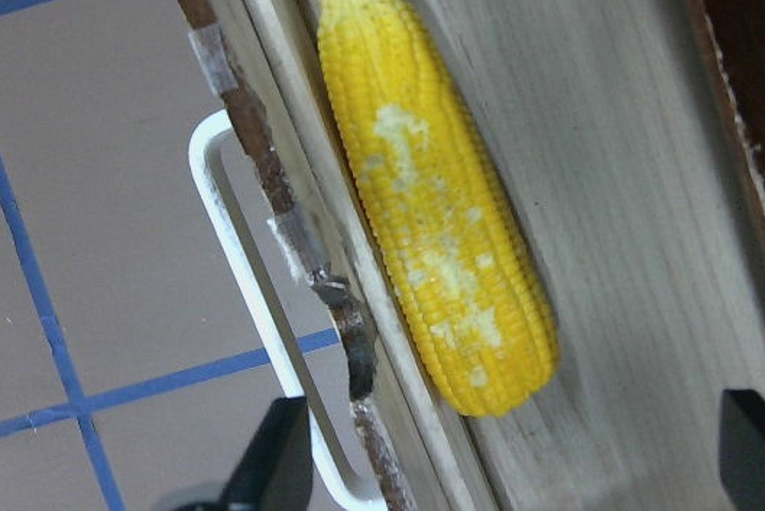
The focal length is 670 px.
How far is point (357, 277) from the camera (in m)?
0.24
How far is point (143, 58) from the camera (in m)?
0.39
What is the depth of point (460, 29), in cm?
26.9
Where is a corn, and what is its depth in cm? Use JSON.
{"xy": [469, 290], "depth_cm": 22.9}
